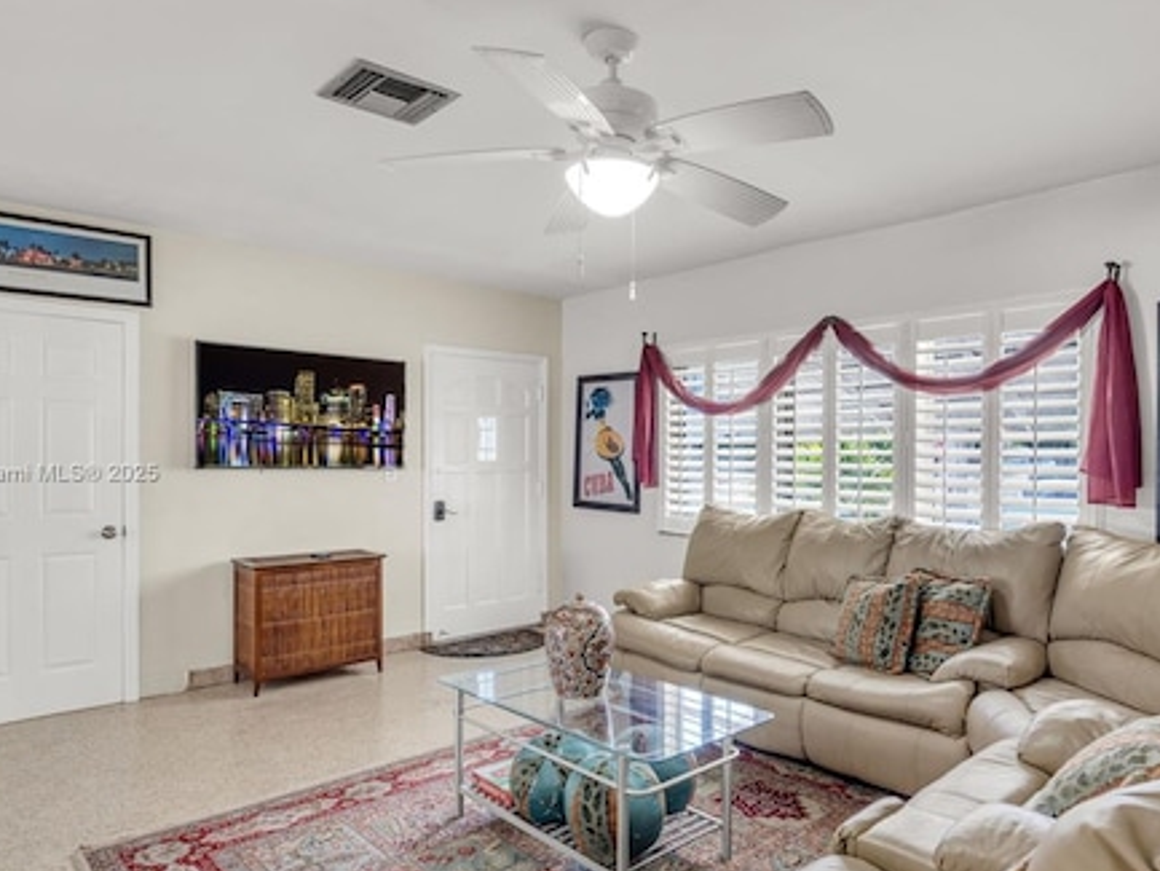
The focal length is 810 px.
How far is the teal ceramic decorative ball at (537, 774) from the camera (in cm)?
281.6
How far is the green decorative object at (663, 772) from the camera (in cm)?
287.5
